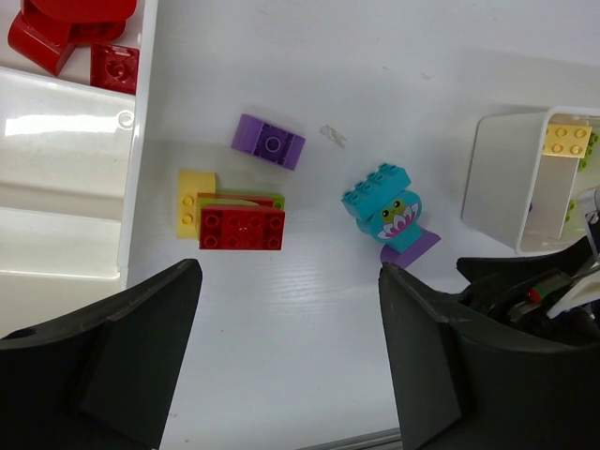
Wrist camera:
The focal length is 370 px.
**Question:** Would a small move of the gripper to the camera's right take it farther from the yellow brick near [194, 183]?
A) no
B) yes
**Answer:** B)

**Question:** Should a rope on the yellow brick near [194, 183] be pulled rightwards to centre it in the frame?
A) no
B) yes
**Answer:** B)

